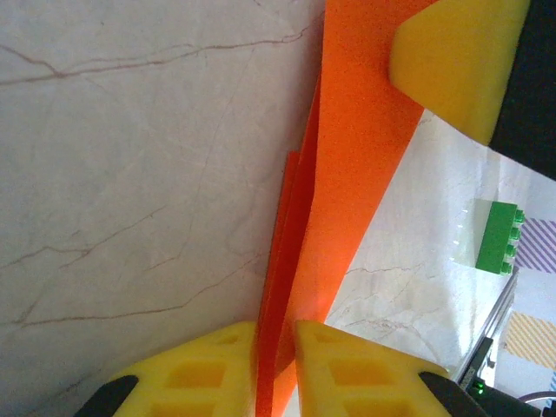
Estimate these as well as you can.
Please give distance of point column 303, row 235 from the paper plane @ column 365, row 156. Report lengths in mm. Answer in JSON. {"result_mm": 33}
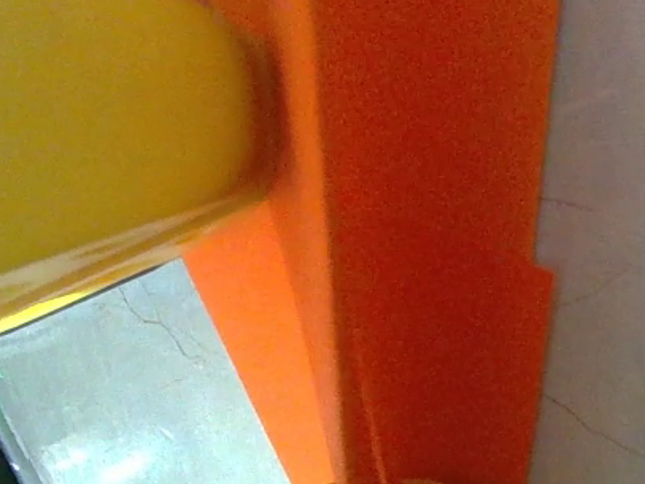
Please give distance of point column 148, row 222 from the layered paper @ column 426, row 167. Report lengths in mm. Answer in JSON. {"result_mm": 35}
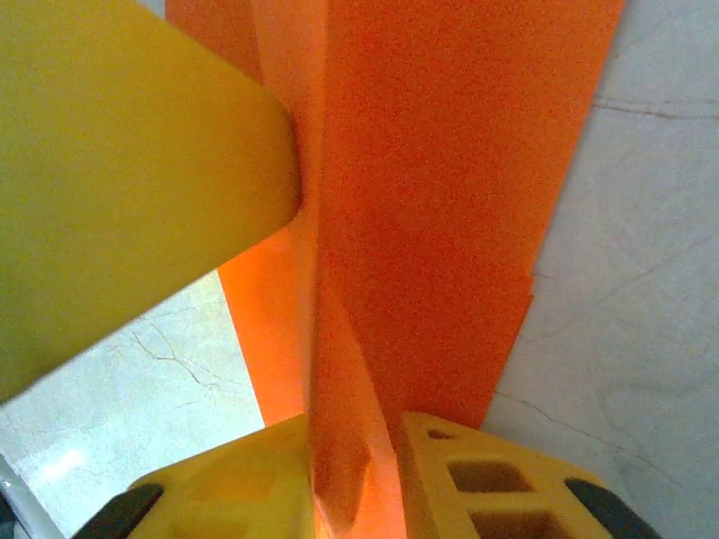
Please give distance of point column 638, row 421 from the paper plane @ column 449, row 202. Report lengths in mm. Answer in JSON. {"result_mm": 46}
